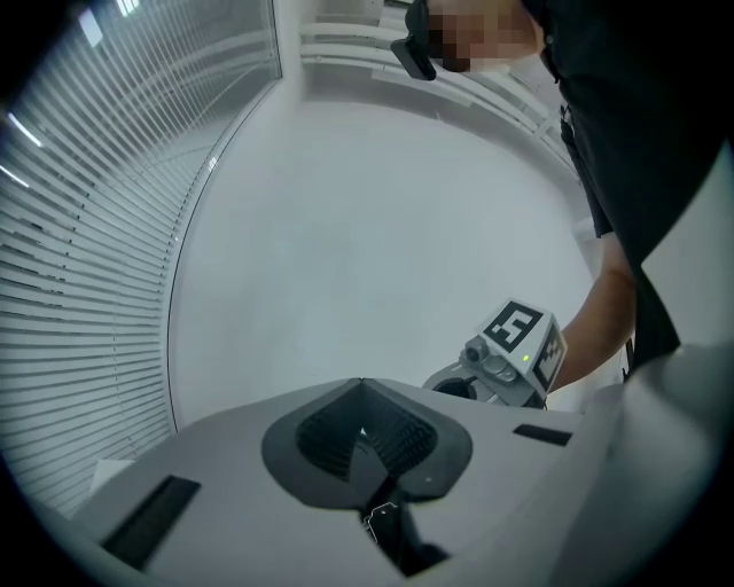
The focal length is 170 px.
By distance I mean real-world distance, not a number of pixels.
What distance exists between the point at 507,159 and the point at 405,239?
57.03 inches

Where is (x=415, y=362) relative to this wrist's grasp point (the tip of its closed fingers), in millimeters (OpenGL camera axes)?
(203, -248, -592)

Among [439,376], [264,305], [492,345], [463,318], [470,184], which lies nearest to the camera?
[492,345]

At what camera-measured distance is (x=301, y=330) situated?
25.34 inches

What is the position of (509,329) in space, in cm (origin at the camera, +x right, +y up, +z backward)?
(14.4, -3.7, -14.3)

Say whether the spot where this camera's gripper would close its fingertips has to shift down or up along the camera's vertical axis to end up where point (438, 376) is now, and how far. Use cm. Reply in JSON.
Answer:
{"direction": "down", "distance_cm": 6.0}

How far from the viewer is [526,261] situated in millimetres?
896

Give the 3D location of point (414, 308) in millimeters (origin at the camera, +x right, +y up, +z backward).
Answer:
(207, -68, -731)

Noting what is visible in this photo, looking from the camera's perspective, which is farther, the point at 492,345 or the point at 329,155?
the point at 329,155

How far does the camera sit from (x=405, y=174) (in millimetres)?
821

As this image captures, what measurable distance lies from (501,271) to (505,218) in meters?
0.399

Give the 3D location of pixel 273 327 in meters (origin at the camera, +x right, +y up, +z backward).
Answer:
(-0.363, -0.133, -0.622)

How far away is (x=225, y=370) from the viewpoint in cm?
52.6

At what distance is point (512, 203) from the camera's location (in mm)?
951

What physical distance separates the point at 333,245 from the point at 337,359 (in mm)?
466

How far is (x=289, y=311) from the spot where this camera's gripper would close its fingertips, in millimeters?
616

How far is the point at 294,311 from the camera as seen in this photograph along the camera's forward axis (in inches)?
25.48

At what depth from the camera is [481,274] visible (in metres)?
0.814

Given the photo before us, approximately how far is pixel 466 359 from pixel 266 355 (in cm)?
68.0

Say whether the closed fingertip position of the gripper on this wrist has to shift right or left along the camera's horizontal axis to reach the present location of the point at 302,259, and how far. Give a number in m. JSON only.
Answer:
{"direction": "left", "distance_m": 0.272}

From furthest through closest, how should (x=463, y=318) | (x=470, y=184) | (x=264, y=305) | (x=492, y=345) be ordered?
1. (x=470, y=184)
2. (x=463, y=318)
3. (x=264, y=305)
4. (x=492, y=345)

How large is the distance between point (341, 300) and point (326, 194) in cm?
50.4

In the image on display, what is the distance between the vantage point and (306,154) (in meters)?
0.750

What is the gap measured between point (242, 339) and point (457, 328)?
0.926 meters

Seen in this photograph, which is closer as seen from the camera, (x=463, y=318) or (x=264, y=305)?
(x=264, y=305)

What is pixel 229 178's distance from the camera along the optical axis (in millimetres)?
502

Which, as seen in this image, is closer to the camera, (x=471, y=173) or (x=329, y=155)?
(x=329, y=155)
